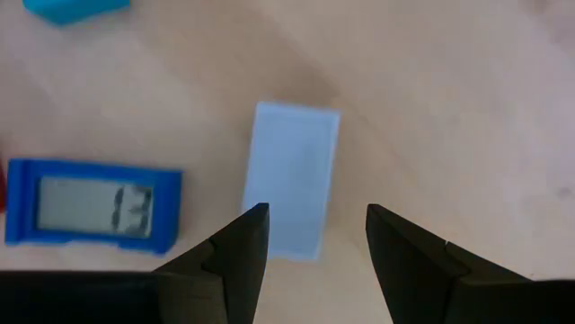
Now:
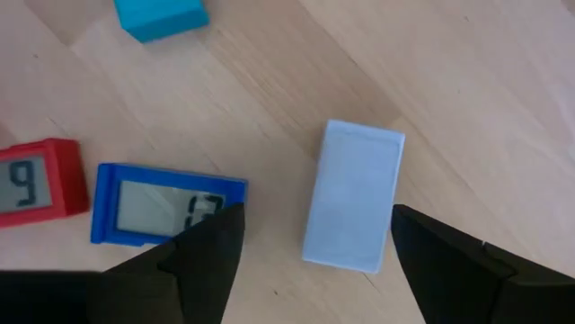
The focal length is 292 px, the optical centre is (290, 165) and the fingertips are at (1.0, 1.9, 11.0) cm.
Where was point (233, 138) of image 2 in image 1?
[164, 126]
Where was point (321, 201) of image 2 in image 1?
[254, 187]
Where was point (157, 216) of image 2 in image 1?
[84, 212]
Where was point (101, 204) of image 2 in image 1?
[15, 202]
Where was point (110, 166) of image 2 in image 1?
[23, 161]
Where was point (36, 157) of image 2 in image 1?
out of view
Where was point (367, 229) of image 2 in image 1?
[303, 216]
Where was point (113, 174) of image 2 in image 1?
[28, 169]
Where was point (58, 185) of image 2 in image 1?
out of view
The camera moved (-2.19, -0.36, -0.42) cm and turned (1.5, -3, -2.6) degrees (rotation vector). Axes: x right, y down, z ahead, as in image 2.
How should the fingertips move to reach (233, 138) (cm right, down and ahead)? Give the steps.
Match in image 1: (164, 126)
Lens distortion: small
With the camera's turn undone = (164, 126) rotated by (-1.5, 3, 2.6) degrees = (184, 129)
Parallax in x = 184 - 233 = -49 px
Pixels from centre = 184 - 290 = -106 px
Depth = (focal length × move right - pixels from centre × move ahead) / parallax = (292 × (-2.19) - (-106) × (-0.42)) / (-49) = (-639.48 - 44.52) / (-49) = -684 / (-49) = 14.0 cm
Right of the camera = (x - centre x) × depth / focal length = (233 - 290) × 14.0 / 292 = -2.7 cm
Down from the camera = (y - centre y) × depth / focal length = (138 - 165) × 14.0 / 292 = -1.3 cm
From the fingertips = (right, down, depth) - fingertips = (-2.7, -1.3, 14.0) - (1.0, 1.9, 11.0) = (-3.7, -3.2, 3.0) cm
Would the fingertips close on that exact spot? no
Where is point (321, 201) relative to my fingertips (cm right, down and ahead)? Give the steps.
Match in image 1: (254, 187)
Lens distortion: small
With the camera's turn undone = (254, 187) rotated by (-1.5, 3, 2.6) degrees = (268, 193)
Parallax in x = 268 - 321 = -53 px
Pixels from centre = 268 - 290 = -22 px
Depth = (focal length × move right - pixels from centre × move ahead) / parallax = (292 × (-2.19) - (-22) × (-0.42)) / (-53) = (-639.48 - 9.24) / (-53) = -648.72 / (-53) = 12.2 cm
Right of the camera = (x - centre x) × depth / focal length = (321 - 290) × 12.2 / 292 = 1.3 cm
Down from the camera = (y - centre y) × depth / focal length = (201 - 165) × 12.2 / 292 = 1.5 cm
From the fingertips = (right, down, depth) - fingertips = (1.3, 1.5, 12.2) - (1.0, 1.9, 11.0) = (0.3, -0.4, 1.2) cm
Would the fingertips close on that exact spot? maybe
